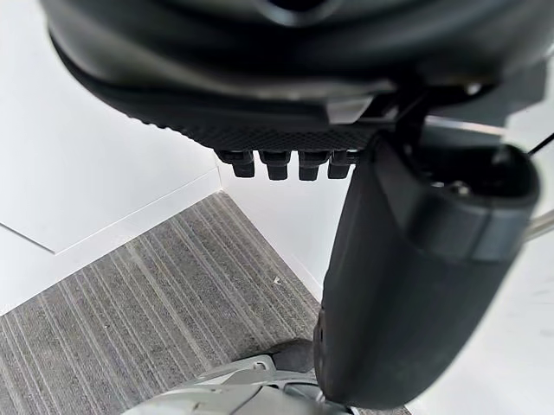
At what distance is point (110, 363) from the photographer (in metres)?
0.540

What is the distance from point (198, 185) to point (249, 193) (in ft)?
0.564

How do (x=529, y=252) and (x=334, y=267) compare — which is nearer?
(x=334, y=267)

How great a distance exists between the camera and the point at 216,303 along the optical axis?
2.017ft

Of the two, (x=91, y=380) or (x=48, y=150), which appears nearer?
(x=48, y=150)

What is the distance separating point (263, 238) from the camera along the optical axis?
2.301 feet

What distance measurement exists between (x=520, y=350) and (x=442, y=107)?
0.951 feet

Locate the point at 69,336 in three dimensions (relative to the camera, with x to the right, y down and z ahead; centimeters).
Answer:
(-46.6, 25.0, 55.2)

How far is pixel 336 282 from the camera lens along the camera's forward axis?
58mm

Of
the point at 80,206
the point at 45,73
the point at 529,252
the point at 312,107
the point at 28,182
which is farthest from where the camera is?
the point at 80,206

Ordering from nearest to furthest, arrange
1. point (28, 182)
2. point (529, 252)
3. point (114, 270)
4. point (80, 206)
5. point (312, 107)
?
point (312, 107), point (529, 252), point (28, 182), point (80, 206), point (114, 270)

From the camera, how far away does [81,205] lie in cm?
48.8

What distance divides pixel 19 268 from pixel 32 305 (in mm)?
126

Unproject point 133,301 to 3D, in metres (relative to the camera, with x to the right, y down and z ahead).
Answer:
(-0.354, 0.187, 0.597)

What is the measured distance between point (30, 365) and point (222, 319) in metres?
0.390

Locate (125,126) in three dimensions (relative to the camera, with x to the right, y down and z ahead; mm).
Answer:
(-268, -154, 431)

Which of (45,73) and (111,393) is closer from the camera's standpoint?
(45,73)

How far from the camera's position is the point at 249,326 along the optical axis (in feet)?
1.977

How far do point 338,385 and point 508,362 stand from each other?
28.9 cm

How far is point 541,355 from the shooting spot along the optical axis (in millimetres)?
213

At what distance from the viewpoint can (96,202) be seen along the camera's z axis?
0.507 metres

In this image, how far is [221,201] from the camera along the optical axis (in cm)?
73.2

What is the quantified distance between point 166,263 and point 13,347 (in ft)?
1.112
